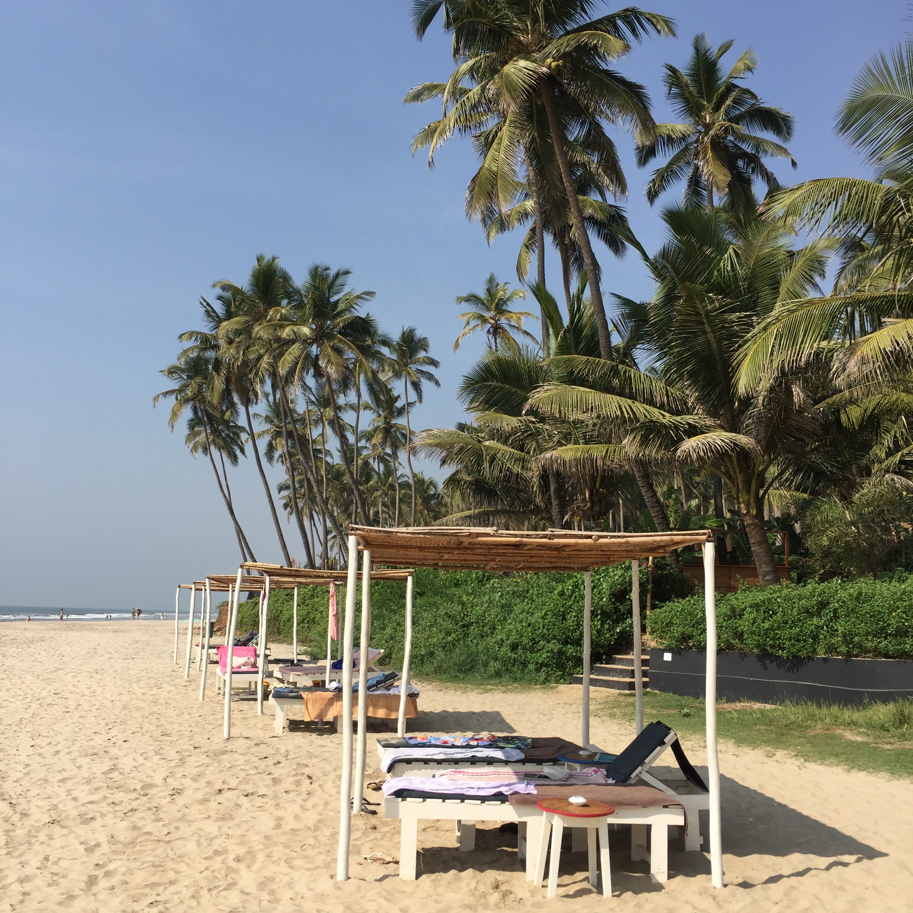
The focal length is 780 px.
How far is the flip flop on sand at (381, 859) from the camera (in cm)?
558.2
